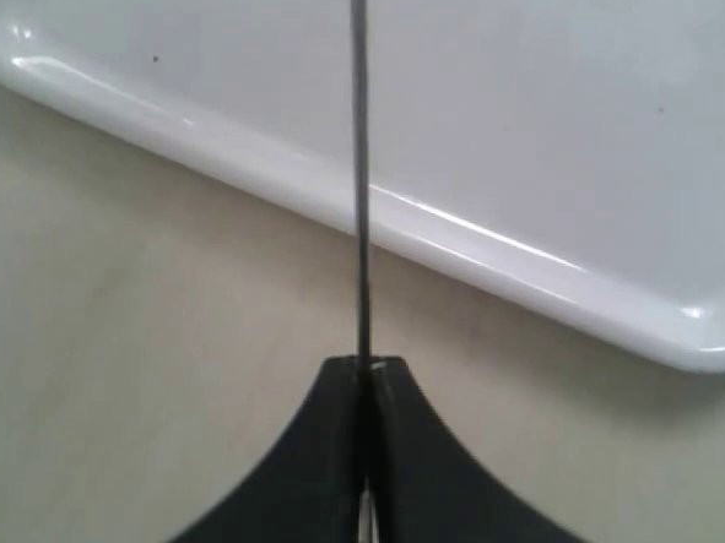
> The spot at (720, 283) is how far from the camera, in centimetres? A rough figure will do. Number only.
17
> Along the viewing direction, how far away is the spot at (383, 394), in centimetres? A rough figure will do. Number only.
10
> How far away from the viewer does the spot at (276, 311) sit, in centimetres? A rough figure will do. Number only.
18
> Which is nearer in depth, the spot at (92, 94) or the spot at (329, 370)?
spot at (329, 370)
> How far would I have to move to get from the spot at (276, 311) to the spot at (383, 394) in a straight line, in centimetres? A rough figure will do. Number only.
9
> Can you tell how far the spot at (200, 439) is from the camera, in centimetres? A rough figure will do. Number only.
18
